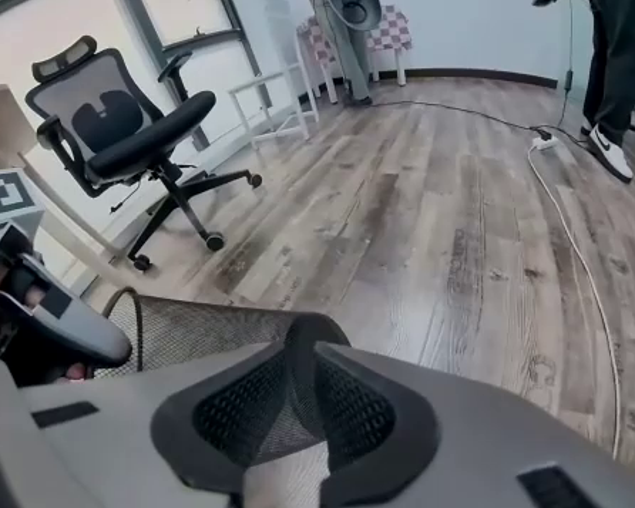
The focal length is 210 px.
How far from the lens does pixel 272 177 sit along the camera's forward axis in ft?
3.216

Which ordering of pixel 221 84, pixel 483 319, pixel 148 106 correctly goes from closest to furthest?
pixel 483 319 → pixel 148 106 → pixel 221 84

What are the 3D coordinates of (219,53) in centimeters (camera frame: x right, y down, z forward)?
(-79.5, -170.9, 128.6)

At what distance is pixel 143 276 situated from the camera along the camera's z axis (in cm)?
73.2

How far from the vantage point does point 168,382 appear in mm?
60

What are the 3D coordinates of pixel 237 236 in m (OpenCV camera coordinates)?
(-0.291, -0.061, 0.742)

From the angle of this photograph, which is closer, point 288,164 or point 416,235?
point 416,235

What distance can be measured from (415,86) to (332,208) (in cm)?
185.8

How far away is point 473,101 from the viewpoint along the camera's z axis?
111.0cm

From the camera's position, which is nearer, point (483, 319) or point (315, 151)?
point (483, 319)

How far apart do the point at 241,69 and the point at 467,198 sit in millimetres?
2125

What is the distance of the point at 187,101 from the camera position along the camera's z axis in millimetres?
548

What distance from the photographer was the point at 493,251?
46.5 cm

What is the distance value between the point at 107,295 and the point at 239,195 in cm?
78.6

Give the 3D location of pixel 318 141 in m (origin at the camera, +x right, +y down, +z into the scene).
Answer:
(0.012, -0.646, 1.146)

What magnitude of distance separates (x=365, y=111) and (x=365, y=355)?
65.11 inches

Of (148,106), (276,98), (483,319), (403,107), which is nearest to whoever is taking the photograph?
(483,319)

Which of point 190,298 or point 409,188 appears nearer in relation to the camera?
point 190,298

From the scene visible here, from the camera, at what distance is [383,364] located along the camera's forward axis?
8.4 centimetres

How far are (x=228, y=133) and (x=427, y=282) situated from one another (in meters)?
1.902

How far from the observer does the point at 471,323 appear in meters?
0.381

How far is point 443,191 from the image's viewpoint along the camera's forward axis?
63.9 centimetres

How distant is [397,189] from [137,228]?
4.342ft
